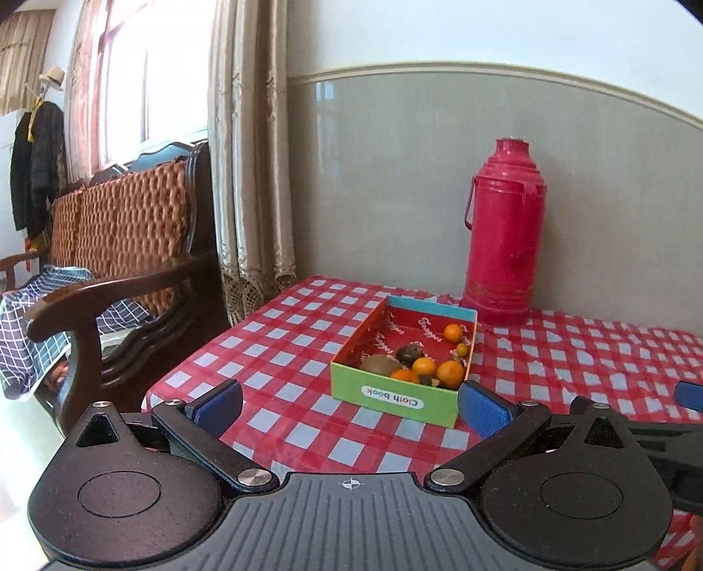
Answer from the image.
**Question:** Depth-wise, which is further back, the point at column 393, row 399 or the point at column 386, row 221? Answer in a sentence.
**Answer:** In terms of distance to the camera, between the point at column 393, row 399 and the point at column 386, row 221 the larger belongs to the point at column 386, row 221.

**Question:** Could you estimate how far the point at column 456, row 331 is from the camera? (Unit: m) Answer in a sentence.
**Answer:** The point at column 456, row 331 has a depth from the camera of 0.526 meters.

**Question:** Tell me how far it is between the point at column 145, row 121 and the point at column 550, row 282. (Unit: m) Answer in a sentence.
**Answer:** The point at column 145, row 121 and the point at column 550, row 282 sit about 1.643 meters from each other.

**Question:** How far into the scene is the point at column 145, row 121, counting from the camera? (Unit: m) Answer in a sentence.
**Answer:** Measured from the camera, the point at column 145, row 121 is 1.094 meters away.

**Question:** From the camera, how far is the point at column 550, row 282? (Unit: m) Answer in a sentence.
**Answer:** The picture puts the point at column 550, row 282 at a depth of 0.650 meters.

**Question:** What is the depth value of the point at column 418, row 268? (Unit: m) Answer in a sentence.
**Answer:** The distance from the camera to the point at column 418, row 268 is 0.774 meters.

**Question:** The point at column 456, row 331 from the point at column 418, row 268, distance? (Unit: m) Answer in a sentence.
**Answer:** The point at column 456, row 331 and the point at column 418, row 268 sit about 0.280 meters from each other.

